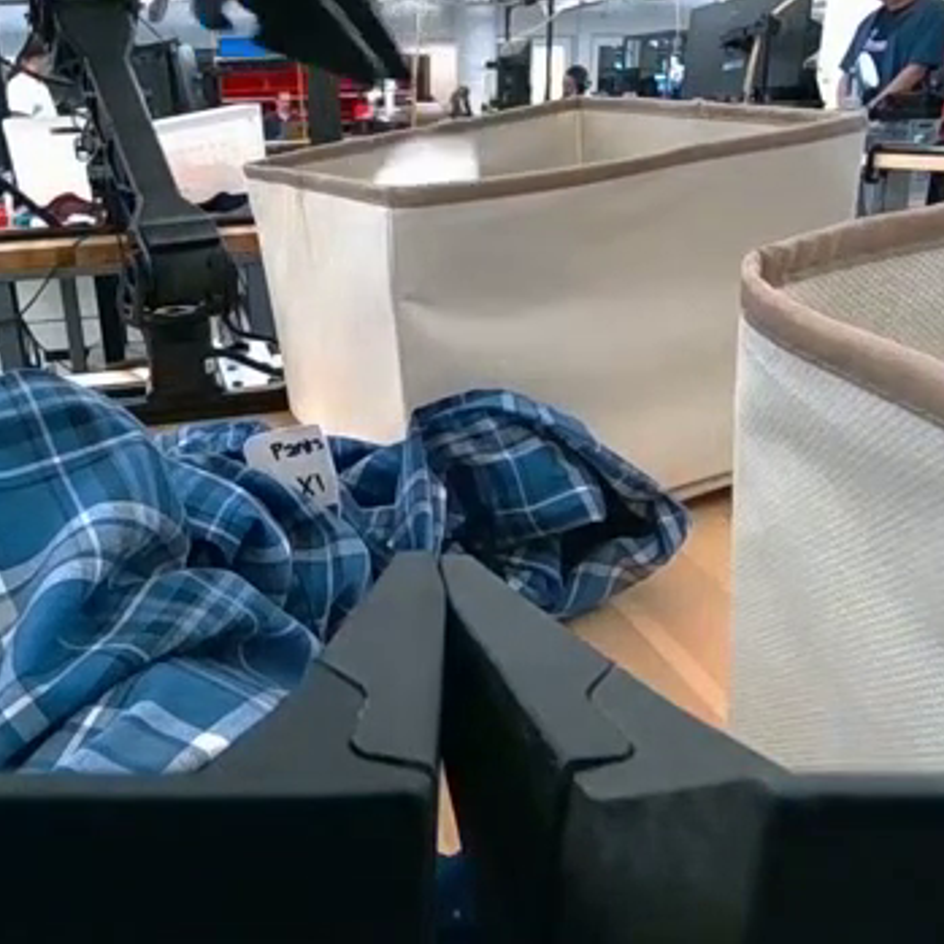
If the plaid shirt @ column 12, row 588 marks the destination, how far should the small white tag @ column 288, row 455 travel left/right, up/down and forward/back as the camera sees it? left by 5.6 cm / down by 3.3 cm / back by 13.5 cm
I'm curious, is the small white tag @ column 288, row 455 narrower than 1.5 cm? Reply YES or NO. NO
